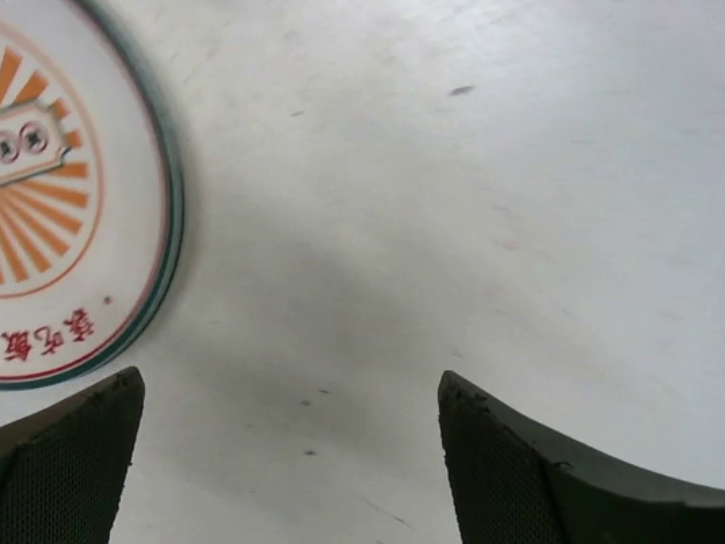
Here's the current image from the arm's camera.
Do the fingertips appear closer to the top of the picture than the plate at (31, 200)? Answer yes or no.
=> No
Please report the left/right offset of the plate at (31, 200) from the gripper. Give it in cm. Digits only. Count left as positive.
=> +11.1
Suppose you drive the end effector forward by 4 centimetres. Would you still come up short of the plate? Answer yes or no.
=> Yes
